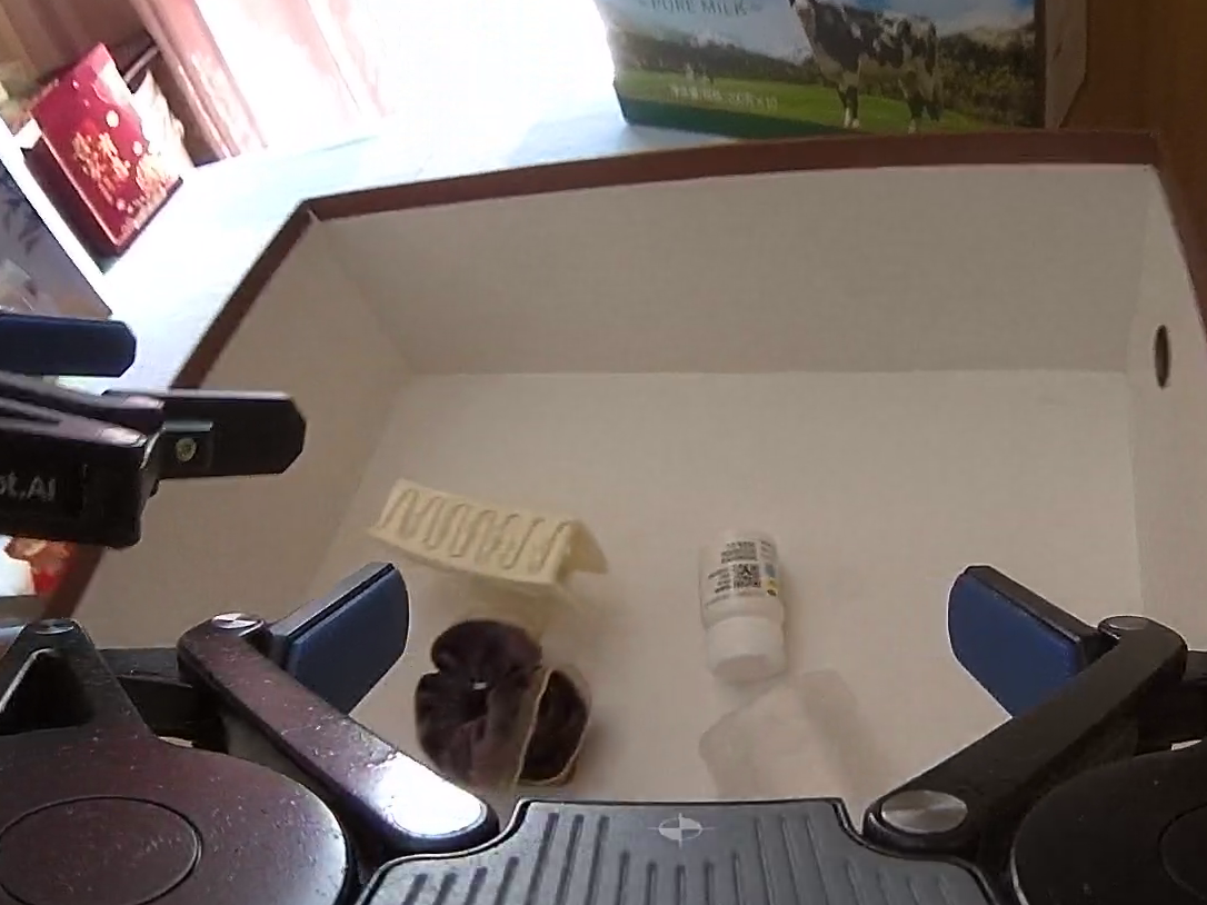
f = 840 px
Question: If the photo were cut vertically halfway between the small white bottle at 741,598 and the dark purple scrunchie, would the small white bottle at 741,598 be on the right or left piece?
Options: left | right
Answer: right

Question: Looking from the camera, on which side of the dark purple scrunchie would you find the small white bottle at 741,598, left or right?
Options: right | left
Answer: right

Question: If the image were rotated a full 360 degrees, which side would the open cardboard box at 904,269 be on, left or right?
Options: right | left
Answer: right

